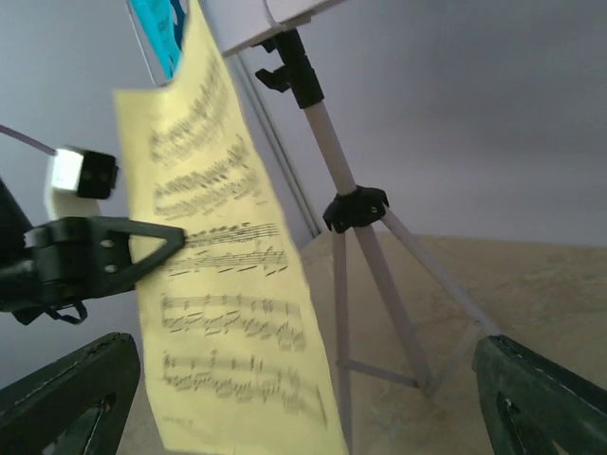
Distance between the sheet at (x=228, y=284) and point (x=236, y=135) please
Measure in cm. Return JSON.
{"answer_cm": 10.2}
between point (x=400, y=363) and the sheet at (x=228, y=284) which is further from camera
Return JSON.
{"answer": "point (x=400, y=363)"}
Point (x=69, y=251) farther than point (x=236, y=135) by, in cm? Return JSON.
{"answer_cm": 5.1}
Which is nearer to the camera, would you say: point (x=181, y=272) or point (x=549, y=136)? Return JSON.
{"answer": "point (x=181, y=272)"}
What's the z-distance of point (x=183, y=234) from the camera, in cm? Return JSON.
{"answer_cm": 29.0}
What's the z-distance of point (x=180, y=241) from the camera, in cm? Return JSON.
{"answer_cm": 28.9}
